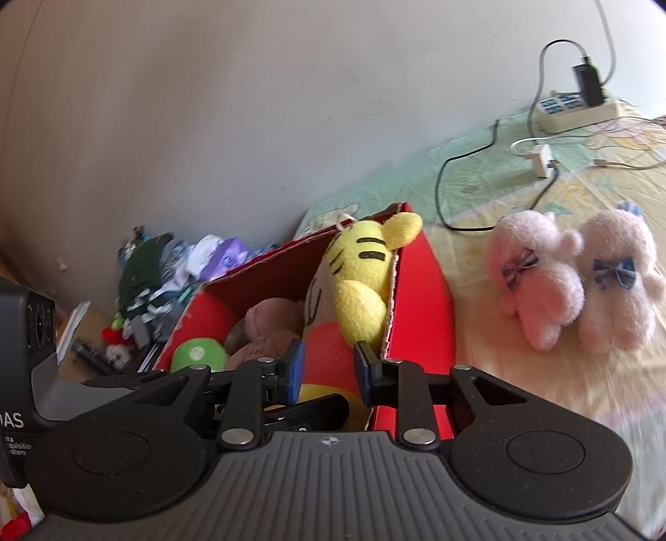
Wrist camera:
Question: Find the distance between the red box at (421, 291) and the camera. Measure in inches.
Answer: Approx. 8.5 in

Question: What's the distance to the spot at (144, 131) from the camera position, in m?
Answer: Approx. 0.692 m

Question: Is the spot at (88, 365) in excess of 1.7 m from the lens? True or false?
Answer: False

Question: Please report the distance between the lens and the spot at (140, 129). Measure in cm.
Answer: Approx. 68.7 cm

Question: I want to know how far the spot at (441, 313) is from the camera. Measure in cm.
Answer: Approx. 25.4 cm

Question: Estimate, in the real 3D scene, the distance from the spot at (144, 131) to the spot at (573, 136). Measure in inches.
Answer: Approx. 38.8 in

